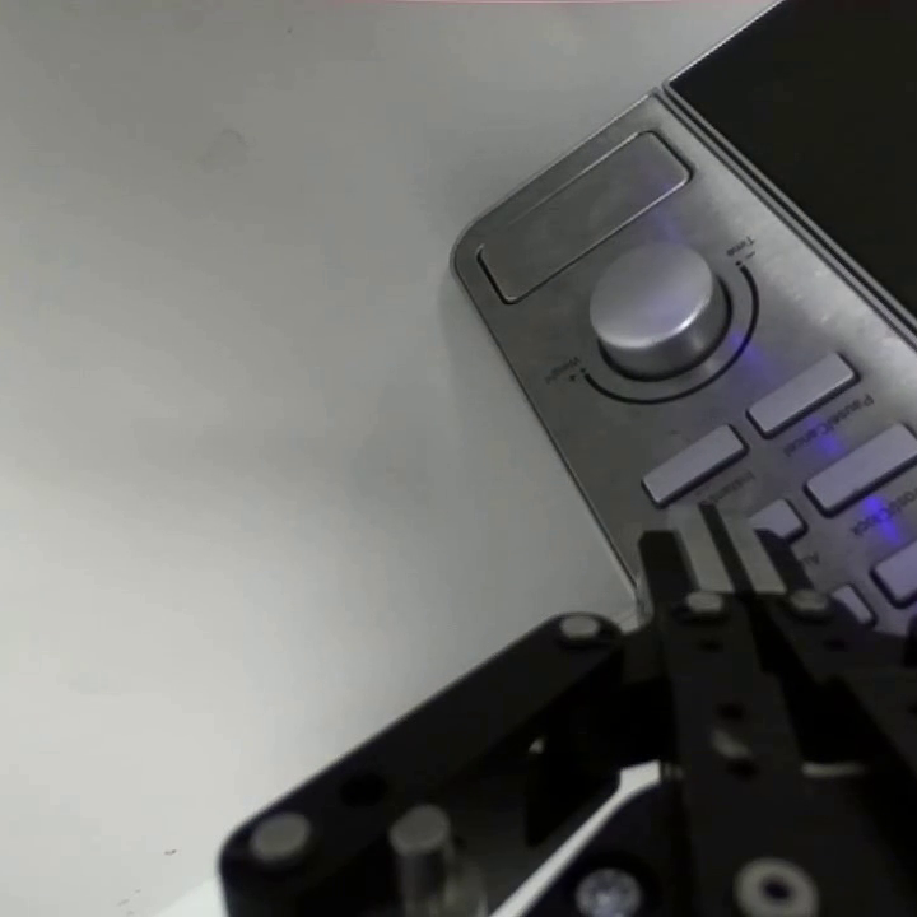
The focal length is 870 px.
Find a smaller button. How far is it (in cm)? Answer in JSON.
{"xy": [716, 450], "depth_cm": 18.7}
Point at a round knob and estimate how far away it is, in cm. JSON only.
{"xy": [659, 313], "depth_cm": 19.9}
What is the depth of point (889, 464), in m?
0.17
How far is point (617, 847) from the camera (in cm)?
8.4
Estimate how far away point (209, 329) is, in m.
0.26
